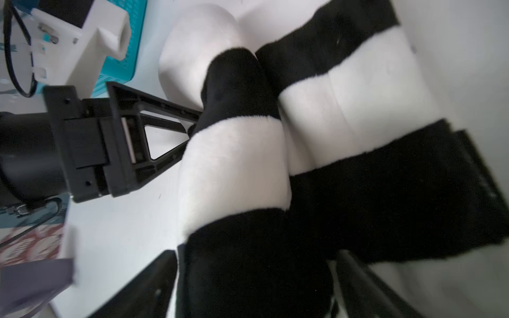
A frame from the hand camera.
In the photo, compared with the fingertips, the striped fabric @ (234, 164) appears higher.
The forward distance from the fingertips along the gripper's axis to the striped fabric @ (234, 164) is 2.4 cm.
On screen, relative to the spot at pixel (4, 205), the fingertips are lower.
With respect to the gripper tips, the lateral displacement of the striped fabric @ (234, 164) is 1.2 cm to the left.
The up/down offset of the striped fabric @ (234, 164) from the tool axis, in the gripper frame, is 4.0 cm up.
